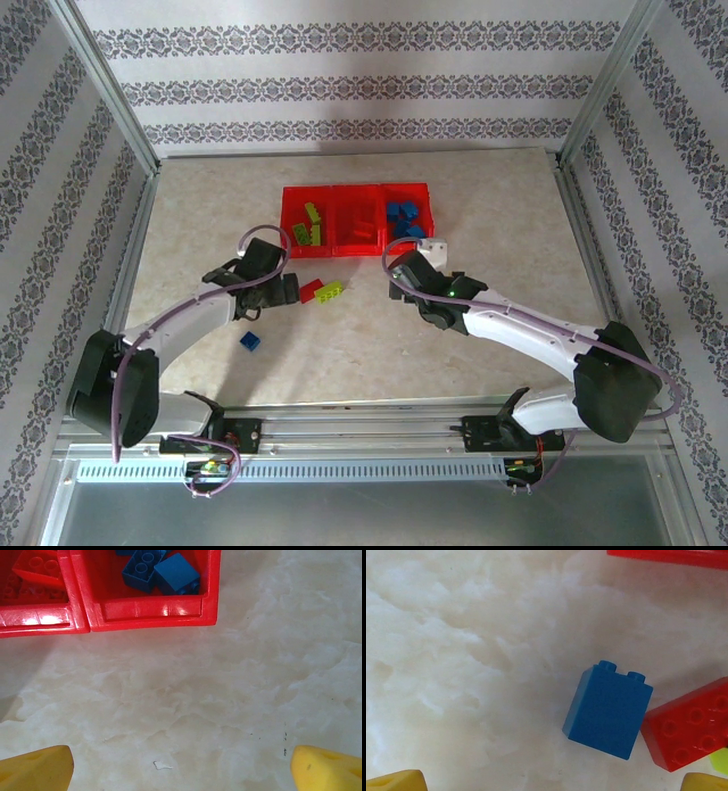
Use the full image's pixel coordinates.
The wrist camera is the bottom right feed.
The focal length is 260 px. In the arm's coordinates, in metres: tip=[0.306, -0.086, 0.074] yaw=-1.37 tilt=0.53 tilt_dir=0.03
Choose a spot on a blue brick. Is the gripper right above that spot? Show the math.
Blue brick: pixel (609, 710)
Going straight down, the gripper lands at: (542, 754)
Error right in the picture ~ 0.031 m
Error up in the picture ~ 0.026 m
Picture right, in the arm's axes = (cos(yaw), sin(yaw)) = (cos(-1.37), sin(-1.37)) = (0.199, -0.980)
Picture up, in the arm's axes = (-sin(yaw), cos(yaw)) = (0.980, 0.199)
Move = error right * picture right + error up * picture up = 0.031 * (0.199, -0.980) + 0.026 * (0.980, 0.199) = (0.032, -0.025) m
Goal = tip + move = (0.306, -0.086) + (0.032, -0.025) = (0.338, -0.111) m
Length of the move = sqrt(0.032**2 + (-0.025)**2) = 0.041 m
Lined up (within 0.02 m)? 0.041 >= 0.02, so no
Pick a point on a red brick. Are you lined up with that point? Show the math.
Red brick: pixel (705, 720)
Going straight down, the gripper lands at: (542, 754)
Error right in the picture ~ 0.087 m
Error up in the picture ~ 0.021 m
Picture right, in the arm's axes = (cos(yaw), sin(yaw)) = (cos(-1.37), sin(-1.37)) = (0.199, -0.980)
Picture up, in the arm's axes = (-sin(yaw), cos(yaw)) = (0.980, 0.199)
Move = error right * picture right + error up * picture up = 0.087 * (0.199, -0.980) + 0.021 * (0.980, 0.199) = (0.038, -0.081) m
Goal = tip + move = (0.306, -0.086) + (0.038, -0.081) = (0.344, -0.167) m
Length of the move = sqrt(0.038**2 + (-0.081)**2) = 0.089 m
Lined up (within 0.02 m)? 0.089 >= 0.02, so no
